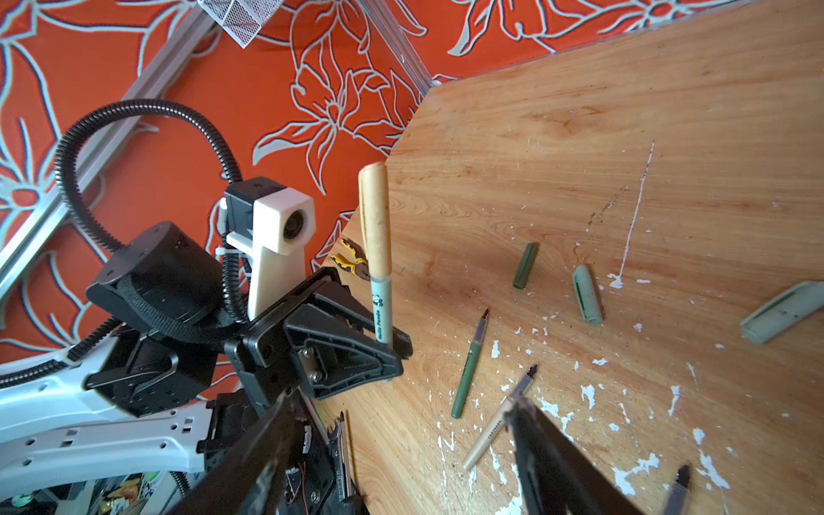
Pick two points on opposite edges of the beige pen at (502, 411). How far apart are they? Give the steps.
Real size ≈ 12.4 cm
Endpoints: (464, 468), (536, 364)
Size in the image = √((536 − 464)² + (468 − 364)²) = 126 px
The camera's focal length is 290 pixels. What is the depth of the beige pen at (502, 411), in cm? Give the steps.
Distance from the camera = focal length × real size ÷ size in the image = 290 × 12.4 ÷ 126 = 28.5 cm
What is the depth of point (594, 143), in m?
0.383
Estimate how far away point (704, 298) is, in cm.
24.5
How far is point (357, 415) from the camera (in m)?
0.420
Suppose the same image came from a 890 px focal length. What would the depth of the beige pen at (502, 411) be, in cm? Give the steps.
Distance from the camera = focal length × real size ÷ size in the image = 890 × 12.4 ÷ 126 = 87.6 cm
